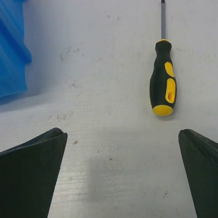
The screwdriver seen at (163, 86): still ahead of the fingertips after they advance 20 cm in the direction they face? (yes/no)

No.

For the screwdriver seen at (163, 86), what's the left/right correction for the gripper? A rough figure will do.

4 cm right.

